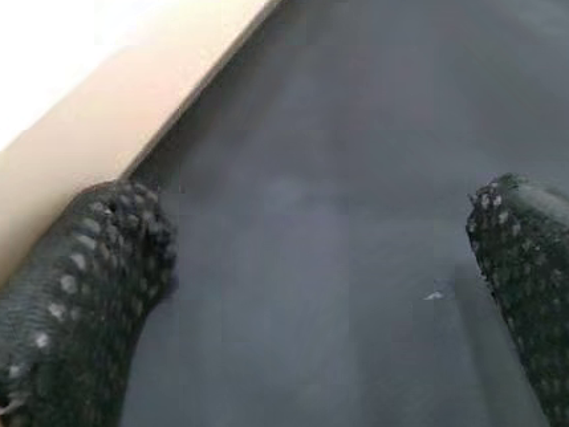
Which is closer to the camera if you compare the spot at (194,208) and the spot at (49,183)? The spot at (49,183)
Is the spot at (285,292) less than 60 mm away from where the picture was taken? No
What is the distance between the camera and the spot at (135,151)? 96 mm
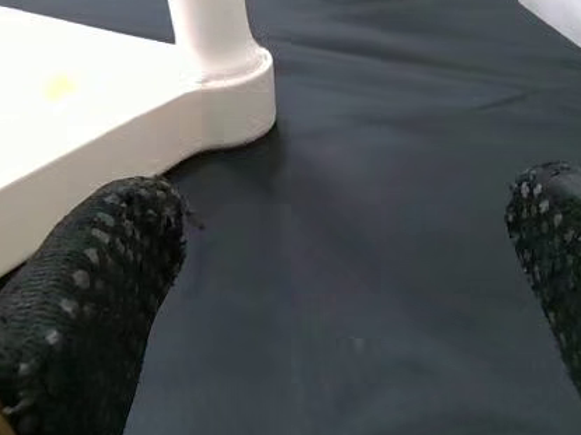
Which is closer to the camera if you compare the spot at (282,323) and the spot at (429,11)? The spot at (282,323)
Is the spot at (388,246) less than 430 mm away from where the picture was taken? Yes
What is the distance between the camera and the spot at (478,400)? 155 mm
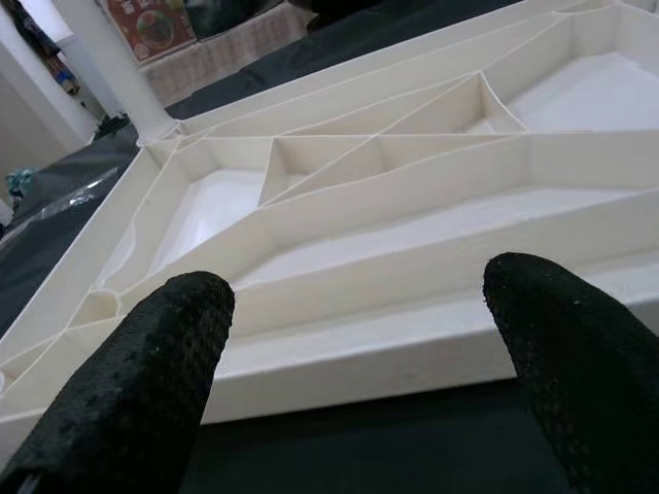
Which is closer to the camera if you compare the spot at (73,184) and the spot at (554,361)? The spot at (554,361)
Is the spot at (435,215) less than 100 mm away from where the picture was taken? No
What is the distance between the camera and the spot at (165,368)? 66 mm
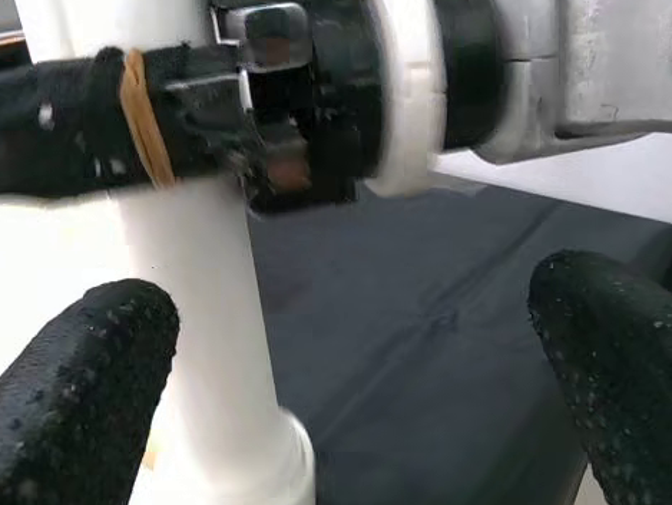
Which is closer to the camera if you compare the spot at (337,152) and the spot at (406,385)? The spot at (337,152)
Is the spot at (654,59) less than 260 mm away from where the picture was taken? Yes
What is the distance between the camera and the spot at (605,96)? 140 mm
